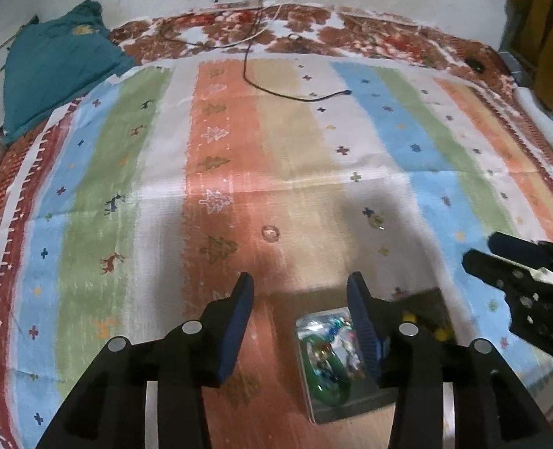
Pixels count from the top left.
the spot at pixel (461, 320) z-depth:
9.6 in.
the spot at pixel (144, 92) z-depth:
17.7 in.
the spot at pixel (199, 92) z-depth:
17.6 in.
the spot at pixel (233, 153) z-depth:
14.5 in.
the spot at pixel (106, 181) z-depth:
12.8 in.
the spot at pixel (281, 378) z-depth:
8.5 in.
